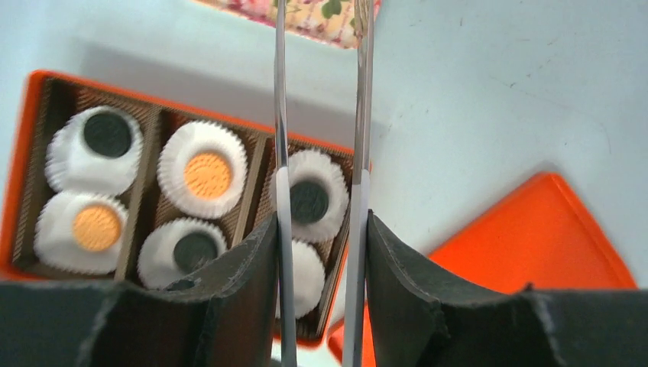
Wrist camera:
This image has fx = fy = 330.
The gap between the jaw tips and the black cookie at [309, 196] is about 200 millimetres.
